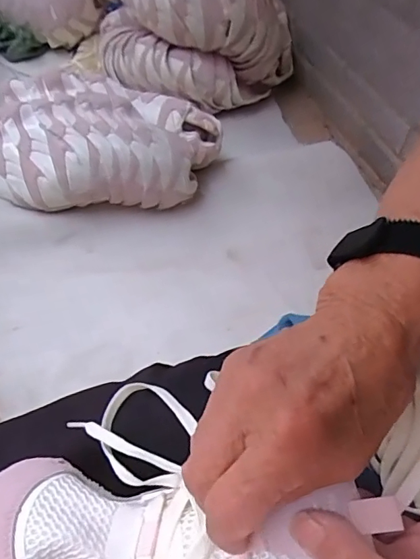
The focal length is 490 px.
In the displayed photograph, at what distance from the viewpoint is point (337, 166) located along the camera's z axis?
1007 millimetres

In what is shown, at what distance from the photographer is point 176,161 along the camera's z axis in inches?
33.58

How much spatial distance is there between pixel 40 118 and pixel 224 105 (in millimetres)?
451

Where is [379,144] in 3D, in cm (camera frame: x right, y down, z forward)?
(34.8, -27.5, 100.7)

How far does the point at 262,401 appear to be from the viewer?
0.183m

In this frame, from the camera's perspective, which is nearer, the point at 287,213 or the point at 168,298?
the point at 168,298

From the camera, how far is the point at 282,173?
0.994m

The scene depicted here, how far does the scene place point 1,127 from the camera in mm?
873

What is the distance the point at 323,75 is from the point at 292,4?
0.196m

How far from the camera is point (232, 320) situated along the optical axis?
2.553ft

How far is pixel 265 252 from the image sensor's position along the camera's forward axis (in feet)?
2.910

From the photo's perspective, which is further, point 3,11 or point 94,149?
point 3,11

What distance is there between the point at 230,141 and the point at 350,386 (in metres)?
0.978

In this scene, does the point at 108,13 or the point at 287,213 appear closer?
the point at 287,213

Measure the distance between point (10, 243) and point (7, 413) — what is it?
0.311 metres

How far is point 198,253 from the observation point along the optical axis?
881 mm

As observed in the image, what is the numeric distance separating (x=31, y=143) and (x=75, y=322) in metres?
0.321

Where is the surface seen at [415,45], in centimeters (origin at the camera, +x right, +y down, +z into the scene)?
(35.9, -40.7, 86.8)

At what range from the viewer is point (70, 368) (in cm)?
71.6

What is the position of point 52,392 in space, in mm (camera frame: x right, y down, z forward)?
(-226, 164, 696)

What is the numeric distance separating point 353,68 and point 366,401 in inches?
42.84

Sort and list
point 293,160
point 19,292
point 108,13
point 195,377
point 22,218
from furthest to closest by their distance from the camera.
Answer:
point 108,13
point 293,160
point 22,218
point 19,292
point 195,377

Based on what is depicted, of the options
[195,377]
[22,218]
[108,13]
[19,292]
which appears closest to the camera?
[195,377]
